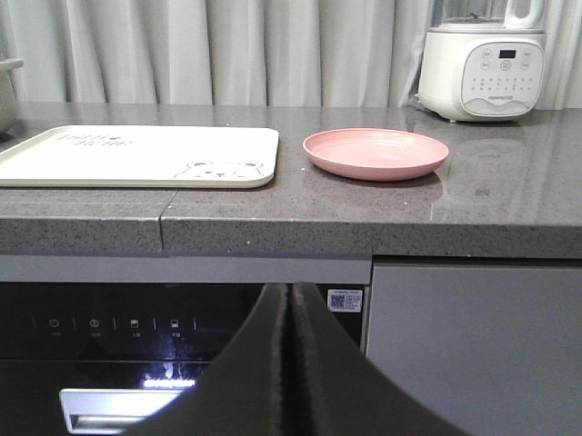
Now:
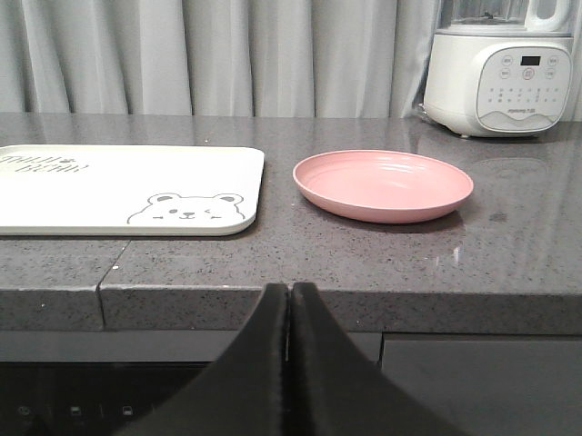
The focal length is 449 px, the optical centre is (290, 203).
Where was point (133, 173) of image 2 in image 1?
[171, 148]
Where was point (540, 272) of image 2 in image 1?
[493, 211]
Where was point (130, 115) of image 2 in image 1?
[158, 105]
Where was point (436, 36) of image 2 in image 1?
[428, 34]
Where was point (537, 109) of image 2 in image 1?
[514, 96]
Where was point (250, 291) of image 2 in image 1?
[271, 222]
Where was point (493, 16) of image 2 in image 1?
[477, 16]
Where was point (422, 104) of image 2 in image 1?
[417, 95]
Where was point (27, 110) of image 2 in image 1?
[68, 100]
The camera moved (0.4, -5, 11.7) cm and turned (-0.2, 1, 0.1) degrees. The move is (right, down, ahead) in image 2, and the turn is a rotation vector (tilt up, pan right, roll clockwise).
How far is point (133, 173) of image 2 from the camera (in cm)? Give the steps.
In image 1: (171, 148)
Lens distortion: small
Corrected for the turn = (171, 148) rotated by (0.2, -1, -0.1) degrees = (162, 146)
Shift in x = 162 − 133 = 29 px
Pixels from centre = 162 − 290 = -128 px
Depth = (focal length × move right − pixels from centre × move ahead) ÷ shift = (449 × 0.4 − (-128) × 11.7) ÷ 29 = (179.6 − (-1497.6)) ÷ 29 = 1677.2 ÷ 29 = 57.8 cm
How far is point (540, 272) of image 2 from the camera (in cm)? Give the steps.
In image 1: (493, 211)
Lens distortion: small
Corrected for the turn = (493, 211) rotated by (0.2, -1, -0.1) degrees = (484, 209)
Shift in y = 209 − 272 = -63 px
Pixels from centre = 209 − 203 = 6 px
Depth = (focal length × move down − pixels from centre × move ahead) ÷ shift = (449 × (-5) − 6 × 11.7) ÷ (-63) = (-2245 − 70.2) ÷ (-63) = -2315.2 ÷ (-63) = 36.7 cm
